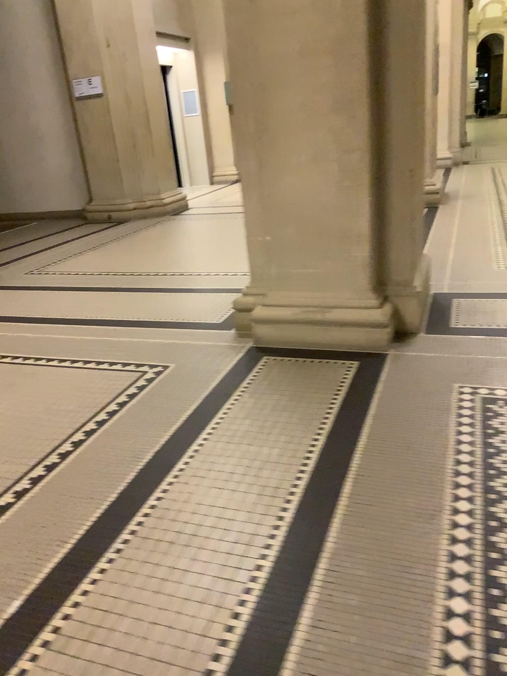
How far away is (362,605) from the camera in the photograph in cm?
135

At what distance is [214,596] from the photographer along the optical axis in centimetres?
141

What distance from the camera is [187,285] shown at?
419 cm

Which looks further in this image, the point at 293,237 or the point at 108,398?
the point at 293,237

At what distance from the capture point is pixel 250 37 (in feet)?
8.43

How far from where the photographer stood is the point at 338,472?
1851 mm

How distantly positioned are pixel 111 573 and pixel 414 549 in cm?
82

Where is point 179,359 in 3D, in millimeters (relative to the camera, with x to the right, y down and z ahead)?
(-376, 148, 2902)

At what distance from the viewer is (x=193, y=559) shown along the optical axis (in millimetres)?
1546

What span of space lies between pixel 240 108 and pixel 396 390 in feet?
5.08

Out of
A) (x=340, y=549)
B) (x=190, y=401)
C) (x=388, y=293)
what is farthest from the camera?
(x=388, y=293)

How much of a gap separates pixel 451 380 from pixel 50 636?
178cm

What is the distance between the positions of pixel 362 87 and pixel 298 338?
3.95ft

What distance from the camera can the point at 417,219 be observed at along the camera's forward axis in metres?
2.81

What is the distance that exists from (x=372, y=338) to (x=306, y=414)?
71cm

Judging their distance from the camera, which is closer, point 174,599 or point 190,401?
point 174,599

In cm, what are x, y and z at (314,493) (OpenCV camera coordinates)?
(19, 51, 176)

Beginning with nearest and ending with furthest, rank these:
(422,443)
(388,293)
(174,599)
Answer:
(174,599) < (422,443) < (388,293)

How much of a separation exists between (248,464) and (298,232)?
4.23 ft

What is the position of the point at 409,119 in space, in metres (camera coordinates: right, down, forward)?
(0.71, -0.96, 2.55)

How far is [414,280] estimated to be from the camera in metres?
2.92

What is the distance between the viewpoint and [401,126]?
2557 millimetres

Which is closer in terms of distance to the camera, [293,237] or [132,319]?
[293,237]
